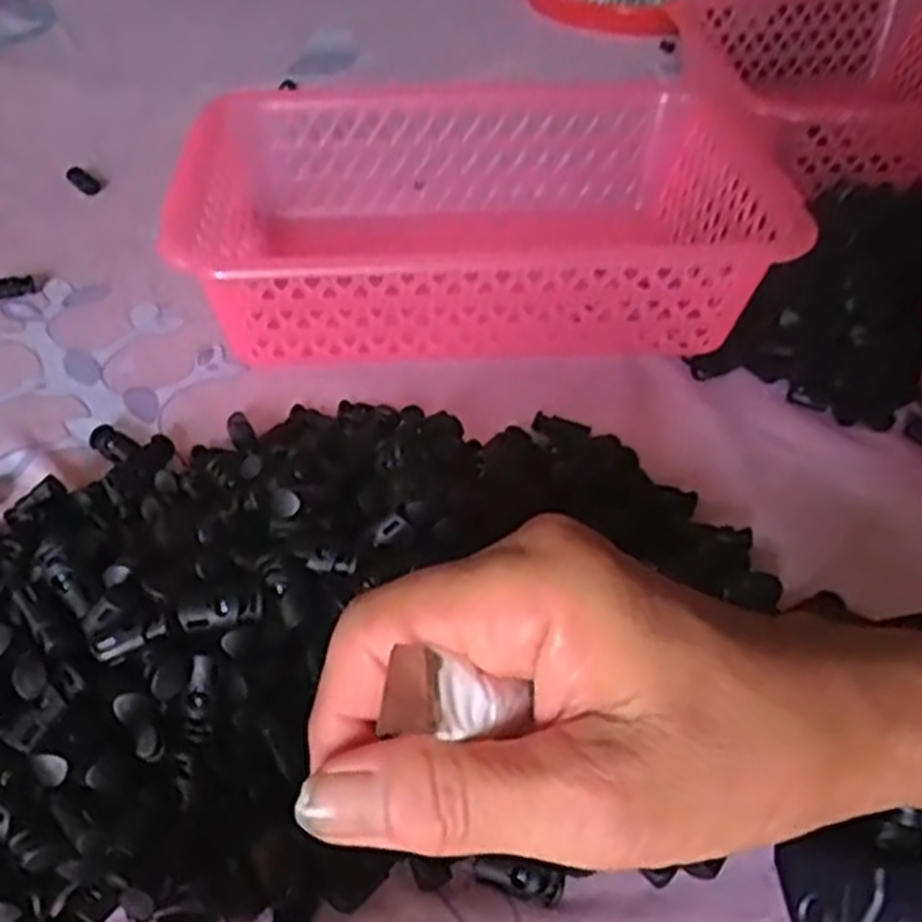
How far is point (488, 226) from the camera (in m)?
0.46
